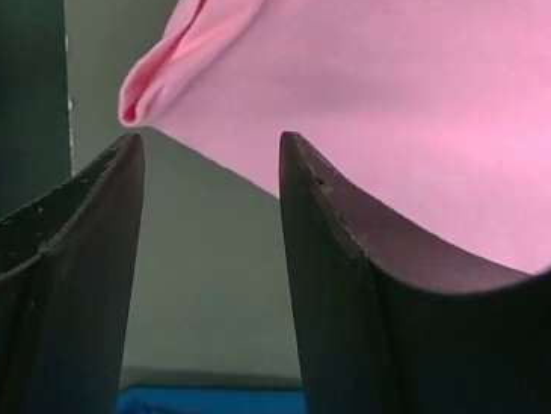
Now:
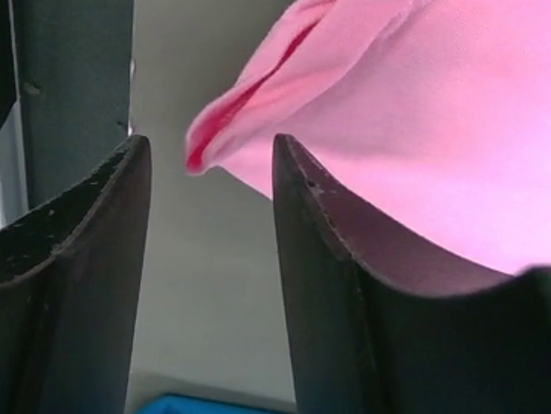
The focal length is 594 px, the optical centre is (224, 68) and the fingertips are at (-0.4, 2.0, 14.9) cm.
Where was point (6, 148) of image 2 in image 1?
out of view
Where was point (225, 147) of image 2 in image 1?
[155, 98]
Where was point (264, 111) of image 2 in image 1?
[187, 61]
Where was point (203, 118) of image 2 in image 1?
[134, 74]
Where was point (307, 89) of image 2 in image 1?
[220, 38]
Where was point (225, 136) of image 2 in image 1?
[155, 88]
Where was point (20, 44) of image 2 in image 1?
out of view
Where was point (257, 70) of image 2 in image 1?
[177, 23]
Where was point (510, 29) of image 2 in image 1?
out of view
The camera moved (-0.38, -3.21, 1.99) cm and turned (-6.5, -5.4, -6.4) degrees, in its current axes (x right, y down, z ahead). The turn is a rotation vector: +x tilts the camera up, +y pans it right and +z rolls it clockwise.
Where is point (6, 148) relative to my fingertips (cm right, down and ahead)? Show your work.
In image 1: out of view, so can't triangulate
Depth ≈ 18.4 cm
Right of the camera = (x - centre x) * depth / focal length = (6 - 224) * 18.4 / 594 = -6.8 cm
Down from the camera = (y - centre y) * depth / focal length = (148 - 68) * 18.4 / 594 = 2.5 cm
From the fingertips = (right, down, depth) - fingertips = (-6.8, 2.5, 18.4) - (-0.4, 2.0, 14.9) = (-6.4, 0.5, 3.5) cm
Is that point where the fingertips would close? no
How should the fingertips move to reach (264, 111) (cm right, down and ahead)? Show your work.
In image 1: (187, 61)
Lens distortion: small
Corrected for the turn = (187, 61) rotated by (6.5, 5.4, 6.4) degrees = (248, -8)
Parallax in y = -8 - 111 = -119 px
Pixels from centre = -8 - 68 = -76 px
Depth = (focal length * move down - pixels from centre * move ahead) / parallax = (594 * (-3.21) - (-76) * 1.99) / (-119) = (-1906.74 - (-151.24)) / (-119) = -1755.5 / (-119) = 14.8 cm
Right of the camera = (x - centre x) * depth / focal length = (264 - 224) * 14.8 / 594 = 1.0 cm
Down from the camera = (y - centre y) * depth / focal length = (111 - 68) * 14.8 / 594 = 1.1 cm
From the fingertips = (right, down, depth) - fingertips = (1.0, 1.1, 14.8) - (-0.4, 2.0, 14.9) = (1.4, -0.9, -0.1) cm
Is that point where the fingertips would close? maybe
